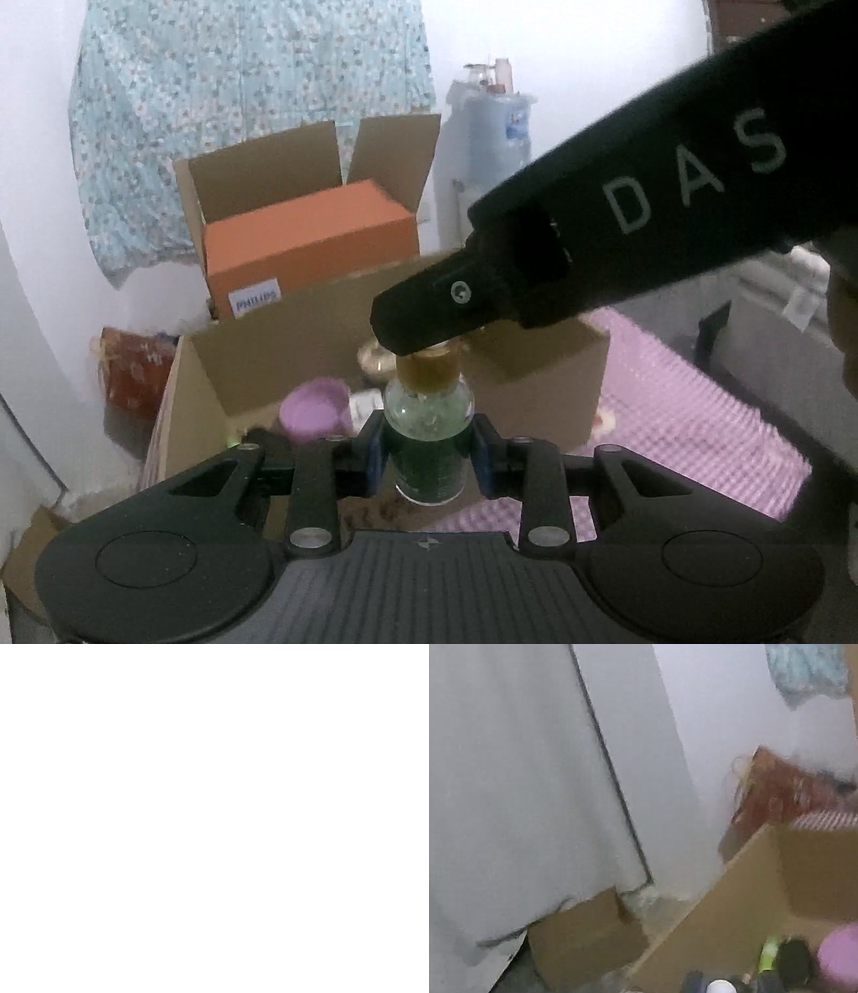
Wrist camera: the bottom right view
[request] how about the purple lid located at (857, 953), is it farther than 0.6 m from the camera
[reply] No.
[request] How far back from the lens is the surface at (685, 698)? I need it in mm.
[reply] The surface at (685, 698) sits about 1157 mm away.
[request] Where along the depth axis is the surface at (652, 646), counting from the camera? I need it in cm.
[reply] It's roughly 106.6 cm from the lens.
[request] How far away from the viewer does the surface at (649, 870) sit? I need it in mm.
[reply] About 1478 mm from the camera.
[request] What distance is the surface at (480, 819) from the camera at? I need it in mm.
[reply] Looks like 1172 mm.
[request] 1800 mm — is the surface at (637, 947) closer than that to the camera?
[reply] Yes.
